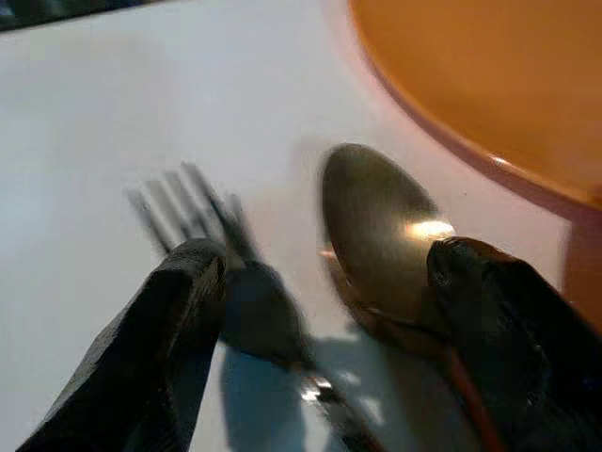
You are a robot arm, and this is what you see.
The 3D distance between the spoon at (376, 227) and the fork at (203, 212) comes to 63 mm.
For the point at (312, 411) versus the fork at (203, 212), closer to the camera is the point at (312, 411).
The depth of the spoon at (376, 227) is 121 mm.
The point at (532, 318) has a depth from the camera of 64 mm.
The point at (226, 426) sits 104 mm from the camera.
